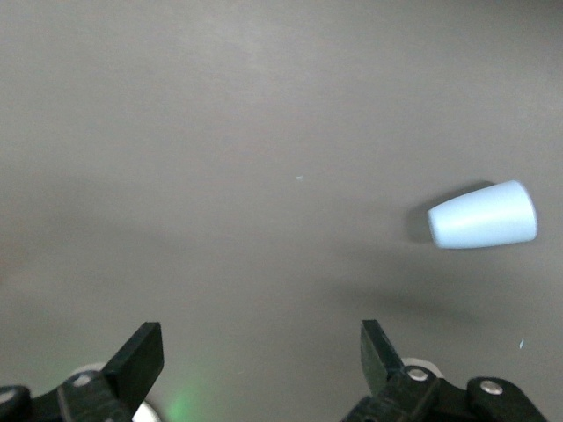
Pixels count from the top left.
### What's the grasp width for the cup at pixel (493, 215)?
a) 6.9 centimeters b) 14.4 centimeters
a)

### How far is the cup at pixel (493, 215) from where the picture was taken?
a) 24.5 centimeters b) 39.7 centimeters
b)

